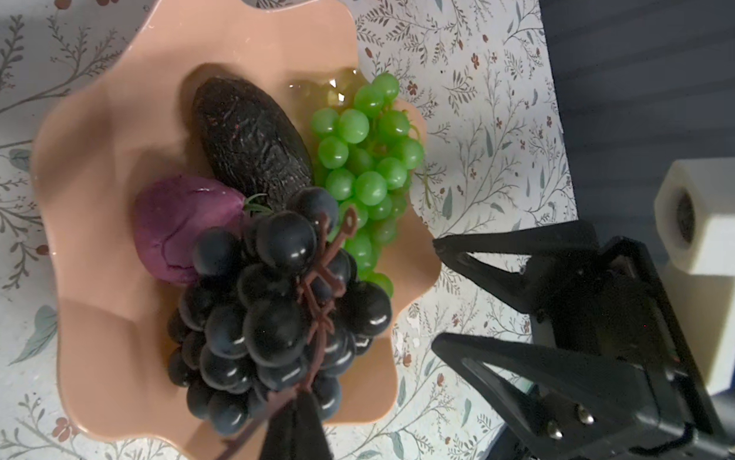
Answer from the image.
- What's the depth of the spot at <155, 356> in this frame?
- 18.2 cm
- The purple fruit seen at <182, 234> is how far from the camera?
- 16.9 cm
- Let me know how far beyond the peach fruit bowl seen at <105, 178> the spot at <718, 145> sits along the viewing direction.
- 44.9 cm
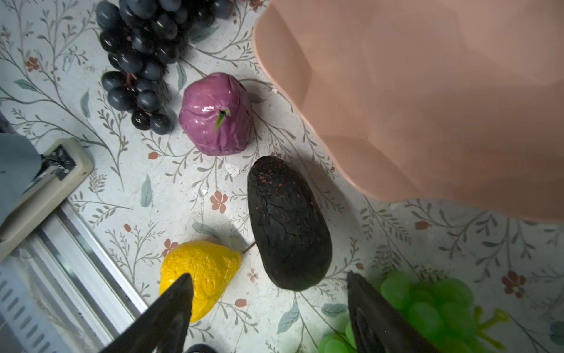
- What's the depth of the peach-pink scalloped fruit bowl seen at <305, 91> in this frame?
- 13.0 cm
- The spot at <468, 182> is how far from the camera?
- 12.1 cm
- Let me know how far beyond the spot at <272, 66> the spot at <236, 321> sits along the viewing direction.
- 6.5 cm
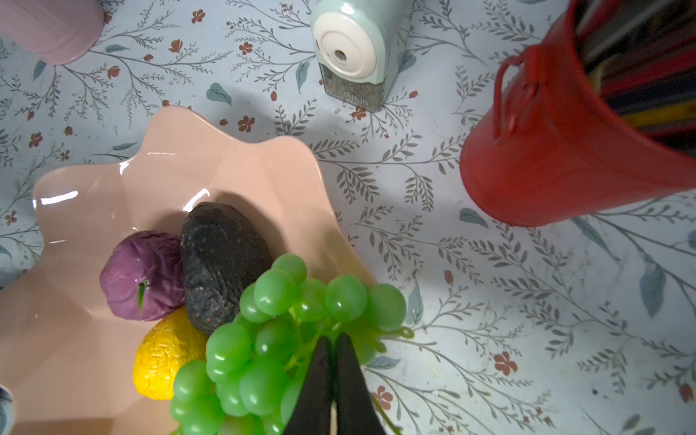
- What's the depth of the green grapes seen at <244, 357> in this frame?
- 10.5 cm
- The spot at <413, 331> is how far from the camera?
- 18.0 cm
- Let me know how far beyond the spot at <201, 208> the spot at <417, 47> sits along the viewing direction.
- 6.1 cm
